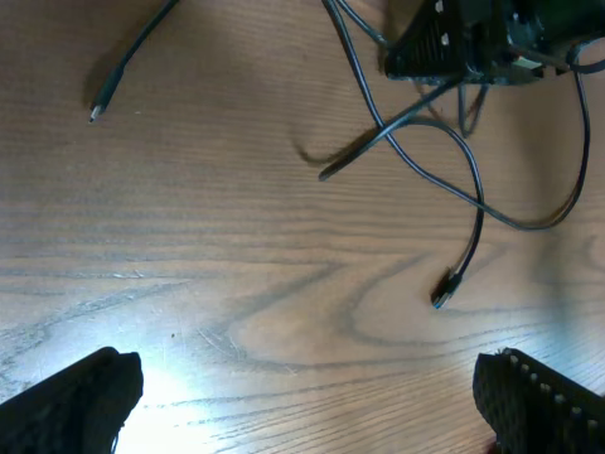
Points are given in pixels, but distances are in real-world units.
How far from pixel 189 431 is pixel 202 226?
0.127 metres

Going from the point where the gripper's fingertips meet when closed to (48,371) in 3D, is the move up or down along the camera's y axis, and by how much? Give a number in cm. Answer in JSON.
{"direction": "down", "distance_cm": 4.2}

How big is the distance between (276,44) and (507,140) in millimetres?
248

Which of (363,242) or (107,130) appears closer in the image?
(107,130)

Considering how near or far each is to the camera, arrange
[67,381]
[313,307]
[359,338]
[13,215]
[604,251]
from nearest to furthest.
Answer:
1. [67,381]
2. [13,215]
3. [313,307]
4. [359,338]
5. [604,251]

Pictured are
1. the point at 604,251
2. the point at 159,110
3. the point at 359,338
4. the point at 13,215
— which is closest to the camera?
the point at 13,215

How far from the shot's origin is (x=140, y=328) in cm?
23.6

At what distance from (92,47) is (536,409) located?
249 millimetres

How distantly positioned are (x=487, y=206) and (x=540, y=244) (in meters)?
0.095

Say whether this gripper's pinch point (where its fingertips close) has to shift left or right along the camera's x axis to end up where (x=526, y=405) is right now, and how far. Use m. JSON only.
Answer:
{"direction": "right", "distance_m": 0.044}

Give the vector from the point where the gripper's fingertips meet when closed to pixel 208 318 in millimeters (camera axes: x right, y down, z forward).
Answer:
(-59, 23, 160)

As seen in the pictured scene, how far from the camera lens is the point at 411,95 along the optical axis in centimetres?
32.8

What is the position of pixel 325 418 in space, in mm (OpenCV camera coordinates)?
(17, 141, 300)

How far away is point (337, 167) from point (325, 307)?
10.1cm

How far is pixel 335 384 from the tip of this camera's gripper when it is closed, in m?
0.225

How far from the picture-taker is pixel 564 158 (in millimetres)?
436

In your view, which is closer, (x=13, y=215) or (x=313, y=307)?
(x=13, y=215)

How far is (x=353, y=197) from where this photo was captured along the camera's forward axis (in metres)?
0.304

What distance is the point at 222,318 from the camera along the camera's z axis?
259 millimetres

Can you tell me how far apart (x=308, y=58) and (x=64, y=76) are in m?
0.149

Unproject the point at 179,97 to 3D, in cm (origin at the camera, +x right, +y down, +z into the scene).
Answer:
(-7.2, -7.6, 24.2)

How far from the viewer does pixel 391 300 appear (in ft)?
1.069

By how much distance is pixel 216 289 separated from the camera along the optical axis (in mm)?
257

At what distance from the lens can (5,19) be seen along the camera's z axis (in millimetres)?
200

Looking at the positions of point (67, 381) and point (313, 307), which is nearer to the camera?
point (67, 381)

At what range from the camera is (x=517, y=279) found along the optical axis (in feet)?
1.326

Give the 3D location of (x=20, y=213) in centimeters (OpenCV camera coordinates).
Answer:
(-14.1, -0.7, 20.7)
